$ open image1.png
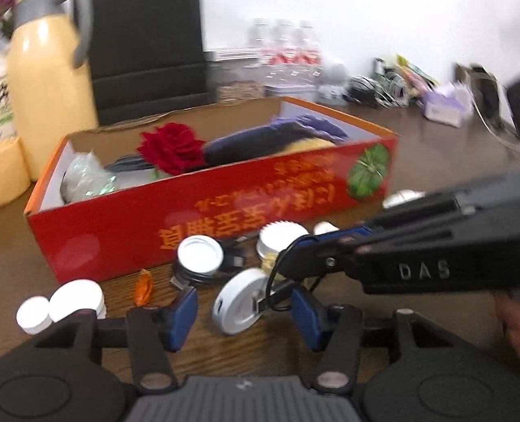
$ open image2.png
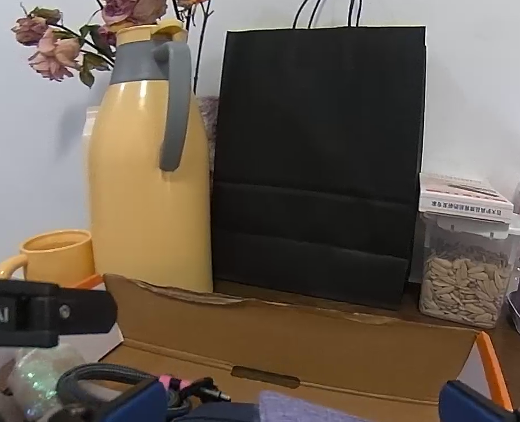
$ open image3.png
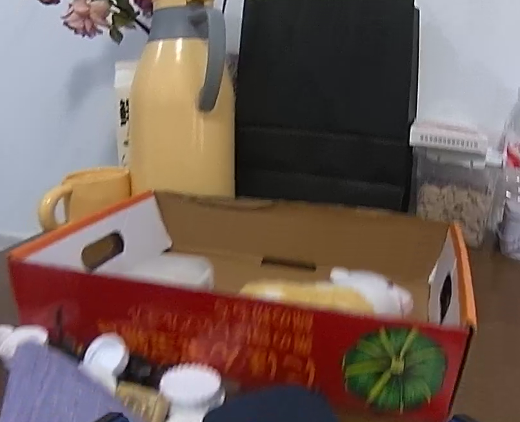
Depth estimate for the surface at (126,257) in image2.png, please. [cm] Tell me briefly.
I'd say 42.6cm.
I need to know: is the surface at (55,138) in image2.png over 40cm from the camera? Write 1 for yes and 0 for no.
1
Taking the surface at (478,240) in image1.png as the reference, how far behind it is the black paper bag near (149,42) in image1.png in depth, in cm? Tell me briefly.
That's about 40.2cm.
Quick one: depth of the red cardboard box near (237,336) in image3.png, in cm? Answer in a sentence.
The camera is 27.9cm from the red cardboard box near (237,336) in image3.png.
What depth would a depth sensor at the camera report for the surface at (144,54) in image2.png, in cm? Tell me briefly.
It's roughly 40.9cm from the lens.
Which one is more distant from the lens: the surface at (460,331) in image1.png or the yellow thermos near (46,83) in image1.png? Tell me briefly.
That would be the yellow thermos near (46,83) in image1.png.
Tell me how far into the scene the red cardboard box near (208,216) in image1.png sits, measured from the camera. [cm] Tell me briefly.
Close to 21.5cm.
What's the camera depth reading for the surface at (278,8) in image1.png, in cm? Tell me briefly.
Close to 64.1cm.
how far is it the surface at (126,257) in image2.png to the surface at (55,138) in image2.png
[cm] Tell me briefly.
I'd say 52.9cm.
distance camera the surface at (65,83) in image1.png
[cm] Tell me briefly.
The depth is 33.9cm.
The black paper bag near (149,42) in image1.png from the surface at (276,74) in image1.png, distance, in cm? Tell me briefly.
approx 31.2cm
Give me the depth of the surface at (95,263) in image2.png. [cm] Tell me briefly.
That's 45.8cm.
